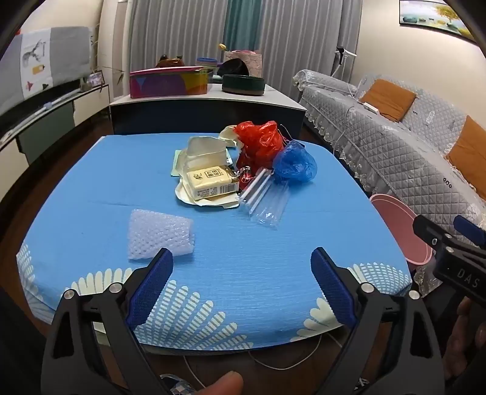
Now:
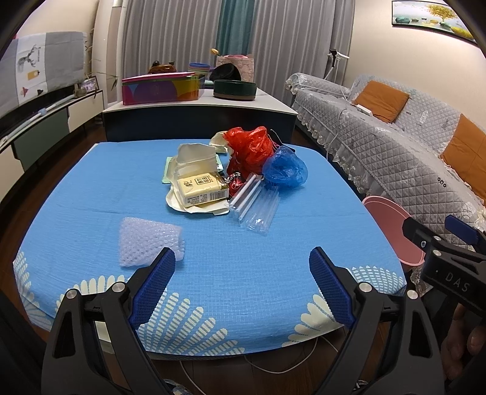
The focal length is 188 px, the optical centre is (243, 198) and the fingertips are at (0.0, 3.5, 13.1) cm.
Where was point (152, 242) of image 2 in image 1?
[162, 234]
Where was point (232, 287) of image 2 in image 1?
[242, 281]
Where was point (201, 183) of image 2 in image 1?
[211, 176]
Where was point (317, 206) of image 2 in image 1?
[326, 201]
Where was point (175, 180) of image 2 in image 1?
[185, 173]
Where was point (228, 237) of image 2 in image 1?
[238, 231]
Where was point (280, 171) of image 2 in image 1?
[290, 166]
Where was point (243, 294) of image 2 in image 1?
[253, 288]
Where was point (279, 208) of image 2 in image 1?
[289, 203]
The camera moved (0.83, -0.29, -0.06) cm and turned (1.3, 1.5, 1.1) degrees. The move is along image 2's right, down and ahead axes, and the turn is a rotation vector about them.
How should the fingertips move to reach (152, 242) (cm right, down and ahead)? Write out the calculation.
In image 1: (162, 234)
Lens distortion: too large to triangulate
Estimated depth ≈ 19.3 cm
Right of the camera ≈ -10.5 cm
Down from the camera ≈ 5.1 cm
Offset = (right, down, depth) - fingertips = (-10.5, 5.1, 19.3) - (0.0, 3.5, 13.1) = (-10.5, 1.6, 6.2) cm
Is that point where the fingertips would close? no
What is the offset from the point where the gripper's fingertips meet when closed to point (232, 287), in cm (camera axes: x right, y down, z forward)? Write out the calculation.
In image 1: (242, 281)
Lens distortion: small
Without the rotation = (242, 281) rotated by (-1.3, -1.5, -1.1) degrees = (239, 286)
Shift in x = 239 - 232 = 7 px, too small to triangulate
Estimated depth ≈ 19.6 cm
Right of the camera ≈ -1.2 cm
Down from the camera ≈ 10.2 cm
Offset = (right, down, depth) - fingertips = (-1.2, 10.2, 19.6) - (0.0, 3.5, 13.1) = (-1.2, 6.7, 6.5) cm
Is that point where the fingertips would close? no
